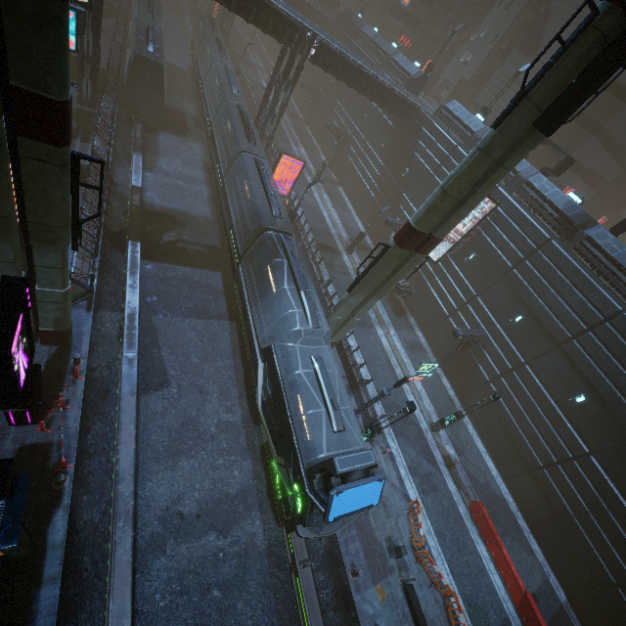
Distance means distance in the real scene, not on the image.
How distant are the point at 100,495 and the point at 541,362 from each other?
82.6 ft

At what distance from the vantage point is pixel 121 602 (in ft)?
33.0

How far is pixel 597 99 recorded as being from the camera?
30688mm

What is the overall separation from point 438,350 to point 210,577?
2232 cm

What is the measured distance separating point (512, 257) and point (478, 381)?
953 centimetres

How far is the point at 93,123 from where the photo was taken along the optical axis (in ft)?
76.2

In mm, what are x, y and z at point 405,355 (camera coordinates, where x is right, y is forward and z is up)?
(7466, 25281, -3437)

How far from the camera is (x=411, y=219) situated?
13750 mm

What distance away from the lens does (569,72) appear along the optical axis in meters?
9.65

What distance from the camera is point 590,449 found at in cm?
1861

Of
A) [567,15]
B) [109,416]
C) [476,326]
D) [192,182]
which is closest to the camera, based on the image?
[109,416]

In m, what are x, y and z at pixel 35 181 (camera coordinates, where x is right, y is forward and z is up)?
(-7.07, 7.98, 3.35)

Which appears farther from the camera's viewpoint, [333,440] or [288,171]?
[288,171]

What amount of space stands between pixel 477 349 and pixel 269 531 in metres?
19.2

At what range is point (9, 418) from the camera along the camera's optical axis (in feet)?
33.4

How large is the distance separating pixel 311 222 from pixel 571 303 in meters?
21.5

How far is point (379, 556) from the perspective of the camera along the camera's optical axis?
14633 millimetres

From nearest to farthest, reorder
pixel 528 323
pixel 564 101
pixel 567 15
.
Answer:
pixel 564 101
pixel 528 323
pixel 567 15

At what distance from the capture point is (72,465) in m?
11.1

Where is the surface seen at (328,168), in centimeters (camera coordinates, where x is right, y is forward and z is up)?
(205, 4225, 1947)

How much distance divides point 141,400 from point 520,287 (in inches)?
967

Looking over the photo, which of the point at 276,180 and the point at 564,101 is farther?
the point at 276,180

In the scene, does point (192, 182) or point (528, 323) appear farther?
point (192, 182)
